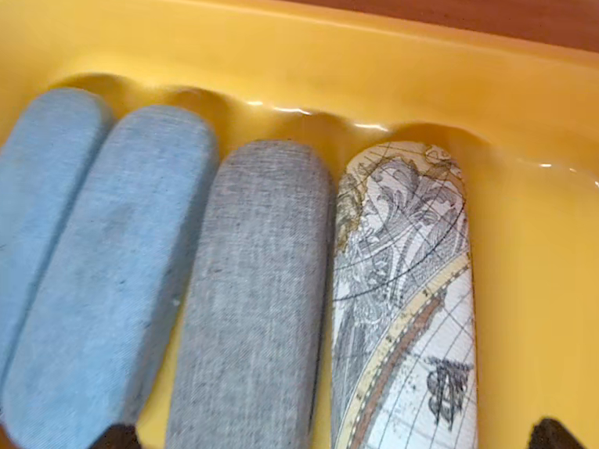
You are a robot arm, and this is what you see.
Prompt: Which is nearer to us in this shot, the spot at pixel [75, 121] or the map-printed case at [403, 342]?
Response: The map-printed case at [403, 342]

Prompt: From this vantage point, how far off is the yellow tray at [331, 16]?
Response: ~217 mm

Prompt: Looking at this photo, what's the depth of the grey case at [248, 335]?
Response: ~232 mm

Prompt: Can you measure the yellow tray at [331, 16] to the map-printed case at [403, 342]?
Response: ~130 mm

